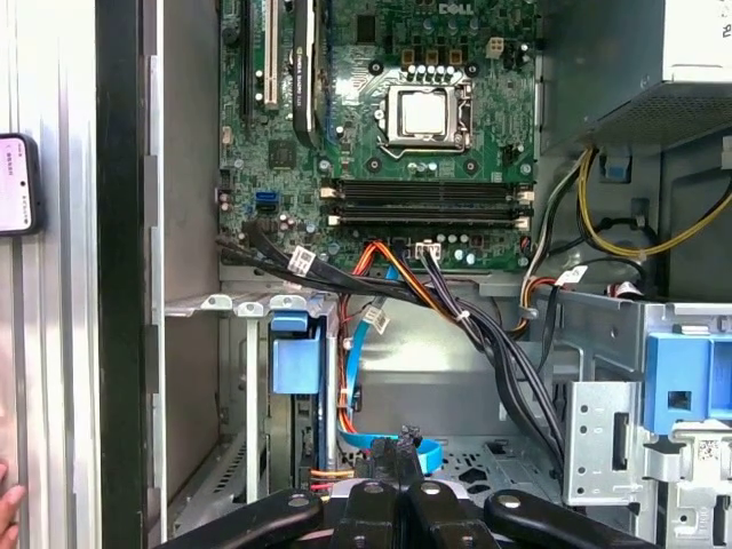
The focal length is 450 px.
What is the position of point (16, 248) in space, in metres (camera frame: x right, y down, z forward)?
(-0.290, -0.026, 0.371)

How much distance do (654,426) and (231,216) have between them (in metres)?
0.303

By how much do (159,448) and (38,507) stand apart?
0.275 metres

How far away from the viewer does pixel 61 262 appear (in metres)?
0.371

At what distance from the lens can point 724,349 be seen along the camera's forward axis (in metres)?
0.208

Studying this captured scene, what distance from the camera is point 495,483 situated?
0.322 m

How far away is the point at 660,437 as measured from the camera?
0.220 meters

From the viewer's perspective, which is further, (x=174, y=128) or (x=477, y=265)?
(x=477, y=265)

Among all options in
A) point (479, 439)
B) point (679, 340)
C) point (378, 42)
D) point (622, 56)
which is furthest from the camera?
point (479, 439)

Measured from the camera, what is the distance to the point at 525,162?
356 mm

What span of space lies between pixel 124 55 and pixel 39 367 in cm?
30.1

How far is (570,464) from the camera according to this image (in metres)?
0.217

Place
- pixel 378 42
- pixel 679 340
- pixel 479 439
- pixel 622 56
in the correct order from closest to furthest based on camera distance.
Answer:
pixel 679 340 < pixel 622 56 < pixel 378 42 < pixel 479 439

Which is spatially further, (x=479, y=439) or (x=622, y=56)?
(x=479, y=439)

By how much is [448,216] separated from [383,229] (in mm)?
51

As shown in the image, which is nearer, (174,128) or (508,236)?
(174,128)

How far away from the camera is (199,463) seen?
311 mm

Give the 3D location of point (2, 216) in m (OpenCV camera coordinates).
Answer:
(-0.291, -0.050, 0.358)

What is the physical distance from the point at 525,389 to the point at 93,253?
0.352 meters

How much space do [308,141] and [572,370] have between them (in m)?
0.275

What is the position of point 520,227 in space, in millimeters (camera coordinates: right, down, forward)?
(117, -40, 340)

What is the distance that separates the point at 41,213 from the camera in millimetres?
365

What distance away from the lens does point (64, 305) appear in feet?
1.222
